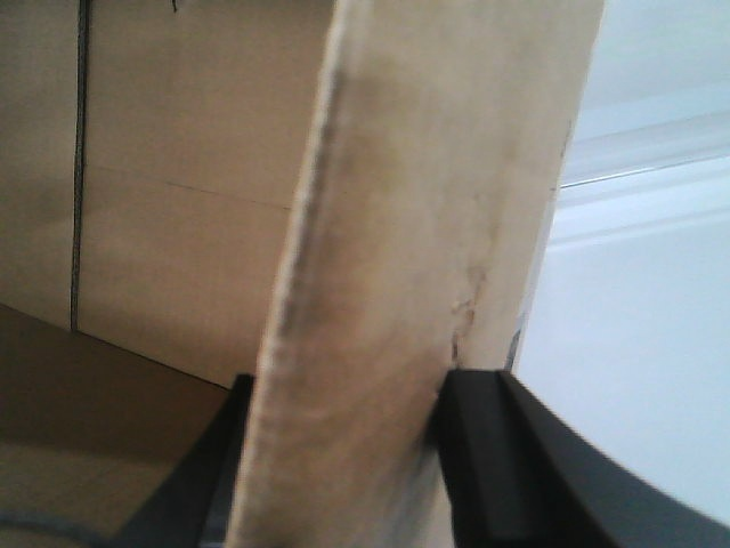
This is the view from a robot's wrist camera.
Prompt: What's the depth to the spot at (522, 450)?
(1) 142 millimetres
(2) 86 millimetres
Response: (2)

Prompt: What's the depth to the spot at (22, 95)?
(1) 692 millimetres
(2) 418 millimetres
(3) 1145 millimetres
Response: (2)

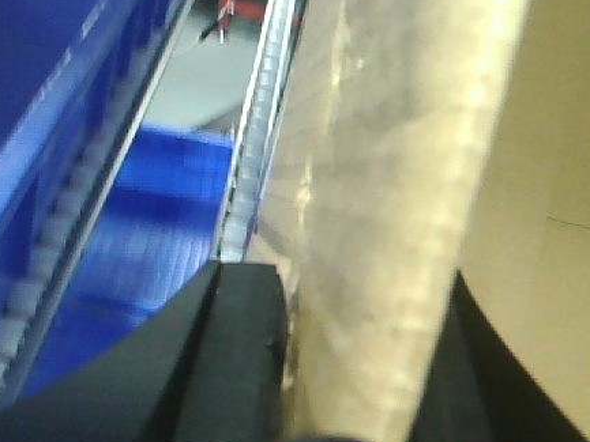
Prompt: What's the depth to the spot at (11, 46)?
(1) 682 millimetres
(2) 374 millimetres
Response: (1)

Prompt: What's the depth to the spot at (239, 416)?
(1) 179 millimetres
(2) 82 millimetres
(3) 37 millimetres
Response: (2)

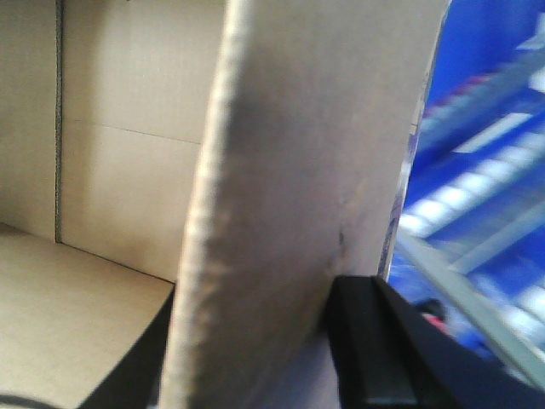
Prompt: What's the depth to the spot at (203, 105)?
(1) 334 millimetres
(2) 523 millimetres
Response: (1)

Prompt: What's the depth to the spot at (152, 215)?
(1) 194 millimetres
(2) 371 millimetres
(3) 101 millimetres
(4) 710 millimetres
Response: (2)

